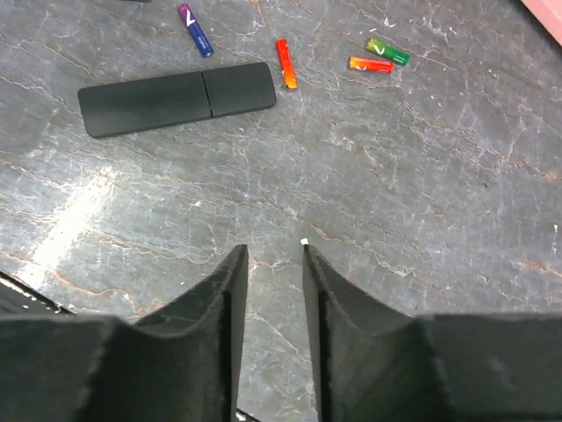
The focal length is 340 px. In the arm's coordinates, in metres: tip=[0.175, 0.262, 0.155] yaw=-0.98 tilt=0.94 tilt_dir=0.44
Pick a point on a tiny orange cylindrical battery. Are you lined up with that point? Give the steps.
Tiny orange cylindrical battery: at (290, 78)
Where the gripper would land, going straight down: (241, 239)
Error right in the picture ≈ 0.042 m
Error up in the picture ≈ 0.138 m
Picture right, in the arm's axes = (cos(yaw), sin(yaw)) = (cos(-0.98), sin(-0.98)) = (0.557, -0.830)
Picture up, in the arm's axes = (-sin(yaw), cos(yaw)) = (0.830, 0.557)
Move = error right × picture right + error up × picture up = 0.042 × (0.557, -0.830) + 0.138 × (0.830, 0.557) = (0.138, 0.042) m
New position = tip + move = (0.175, 0.262) + (0.138, 0.042) = (0.313, 0.304) m
Distance to move = √(0.138² + 0.042²) = 0.144 m
Lined up (within 0.02 m)? 0.144 ≥ 0.02, so no
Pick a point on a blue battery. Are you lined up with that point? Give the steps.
Blue battery: at (188, 18)
Where the gripper would land, going straight down: (241, 239)
Error right in the picture ≈ -0.044 m
Error up in the picture ≈ 0.180 m
Picture right, in the arm's axes = (cos(yaw), sin(yaw)) = (cos(-0.98), sin(-0.98)) = (0.557, -0.830)
Picture up, in the arm's axes = (-sin(yaw), cos(yaw)) = (0.830, 0.557)
Move = error right × picture right + error up × picture up = -0.044 × (0.557, -0.830) + 0.180 × (0.830, 0.557) = (0.125, 0.137) m
New position = tip + move = (0.175, 0.262) + (0.125, 0.137) = (0.300, 0.399) m
Distance to move = √(0.125² + 0.137²) = 0.185 m
Lined up (within 0.02 m)? 0.185 ≥ 0.02, so no
